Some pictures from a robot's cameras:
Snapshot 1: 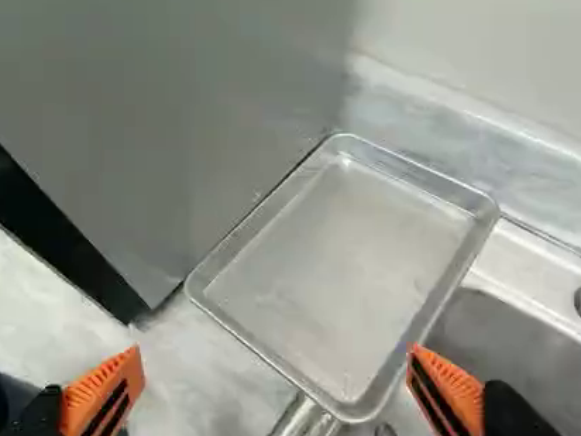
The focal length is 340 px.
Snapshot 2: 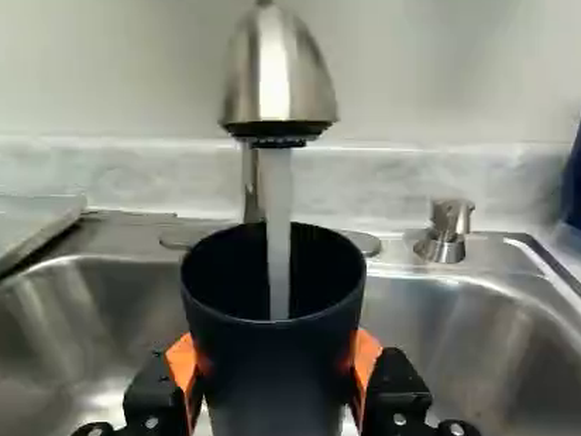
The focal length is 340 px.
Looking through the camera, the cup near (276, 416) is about 11cm away.
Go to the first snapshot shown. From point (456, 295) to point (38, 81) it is 42cm.
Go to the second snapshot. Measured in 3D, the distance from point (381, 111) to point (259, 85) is 33cm.
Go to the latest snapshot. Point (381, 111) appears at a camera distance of 44cm.
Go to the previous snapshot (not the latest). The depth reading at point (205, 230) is 34cm.
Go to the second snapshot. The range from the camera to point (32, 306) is 34cm.
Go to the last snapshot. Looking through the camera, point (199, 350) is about 12cm away.
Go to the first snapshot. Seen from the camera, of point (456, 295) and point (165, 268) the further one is point (456, 295).
